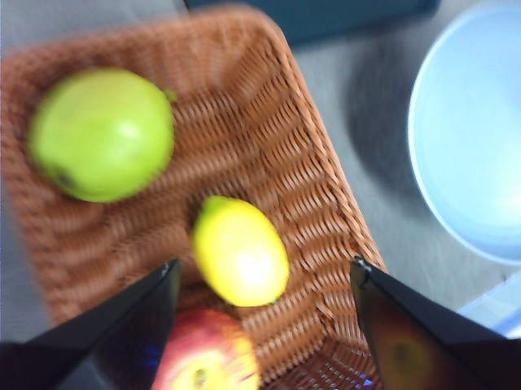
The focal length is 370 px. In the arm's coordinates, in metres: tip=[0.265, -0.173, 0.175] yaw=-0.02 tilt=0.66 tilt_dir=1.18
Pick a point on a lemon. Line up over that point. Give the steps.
Lemon: pixel (240, 251)
Spot straight below the gripper: (220, 279)
Offset right in the picture ≈ 0.011 m
Offset up in the picture ≈ 0.016 m
Picture right, in the arm's axes = (cos(yaw), sin(yaw)) = (cos(-0.02), sin(-0.02)) = (1.000, -0.020)
Picture up, in the arm's axes = (-sin(yaw), cos(yaw)) = (0.020, 1.000)
Move = offset right · picture right + offset up · picture up = 0.011 · (1.000, -0.020) + 0.016 · (0.020, 1.000) = (0.011, 0.016) m
Goal = tip + move = (0.265, -0.173) + (0.011, 0.016) = (0.276, -0.157) m
Distance to move = √(0.011² + 0.016²) = 0.019 m
Lined up before the move (within 0.02 m)? 0.019 < 0.02, so yes
